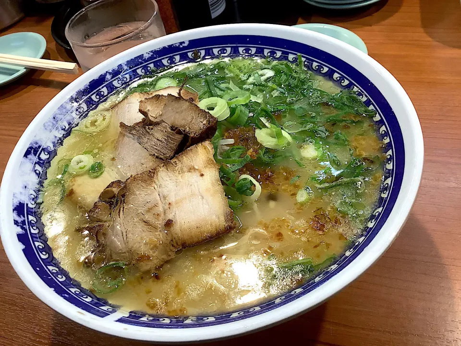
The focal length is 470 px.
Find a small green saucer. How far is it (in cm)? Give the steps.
Position in the image: (336, 33)
Endpoints: (296, 25), (366, 46)
Apparent size = √((366 − 296)² + (46 − 25)²) = 73 px
Real size ≈ 6.0 cm
Distance from the camera = focal length × real size / apparent size = 470 × 6.0 / 73 = 38.6 cm
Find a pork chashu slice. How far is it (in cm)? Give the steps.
Position in the image: (164, 210)
Endpoints: (101, 248), (218, 179)
Apparent size = √((218 − 101)² + (248 − 179)²) = 136 px
Real size ≈ 6.9 cm
Distance from the camera = focal length × real size / apparent size = 470 × 6.9 / 136 = 23.8 cm
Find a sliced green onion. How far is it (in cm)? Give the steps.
Position in the image: (272, 137)
Endpoints: (254, 134), (292, 140)
Apparent size = √((292 − 254)² + (140 − 134)²) = 38 px
Real size ≈ 2.3 cm
Distance from the camera = focal length × real size / apparent size = 470 × 2.3 / 38 = 28.4 cm
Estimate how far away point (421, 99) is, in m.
0.340
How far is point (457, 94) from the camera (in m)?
0.338
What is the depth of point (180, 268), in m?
0.247
